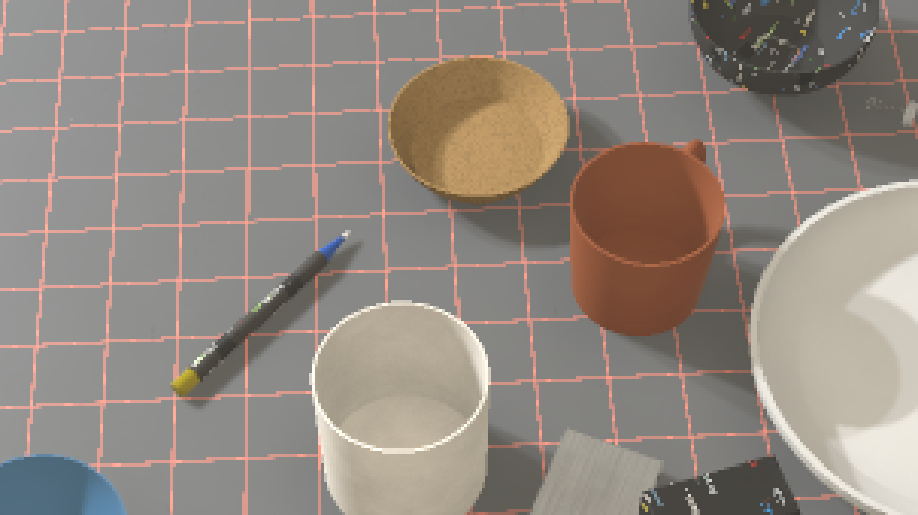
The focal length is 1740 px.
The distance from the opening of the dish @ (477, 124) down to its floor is 2.4 cm.
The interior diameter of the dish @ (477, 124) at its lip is 10.8 cm.
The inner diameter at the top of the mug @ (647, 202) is 8.3 cm.
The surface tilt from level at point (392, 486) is 90°.
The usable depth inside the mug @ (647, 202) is 7.5 cm.
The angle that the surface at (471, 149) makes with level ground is 0°.
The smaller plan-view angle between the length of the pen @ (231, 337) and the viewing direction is 41°.
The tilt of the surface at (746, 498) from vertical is 90°.
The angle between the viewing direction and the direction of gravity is 35°.
